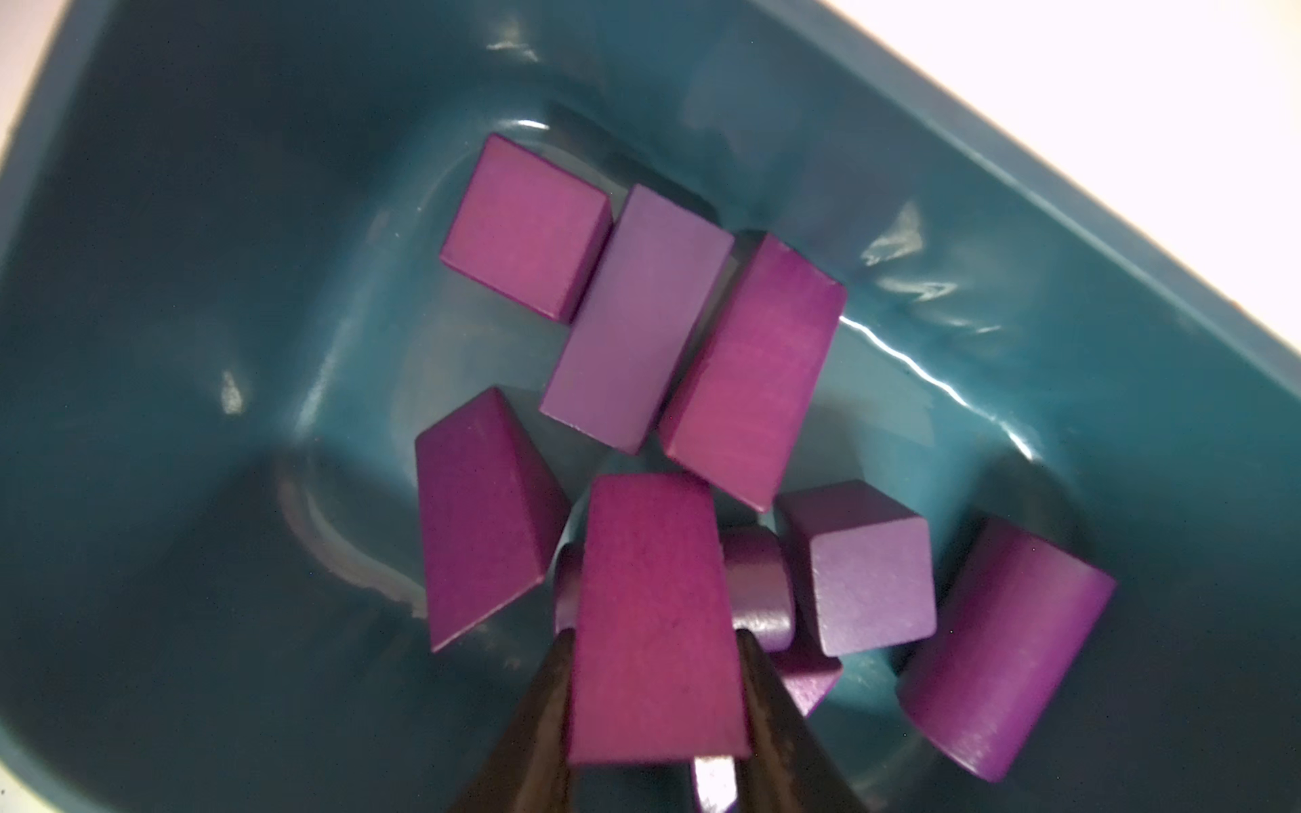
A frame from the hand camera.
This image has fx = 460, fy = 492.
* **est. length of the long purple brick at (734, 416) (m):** 0.060
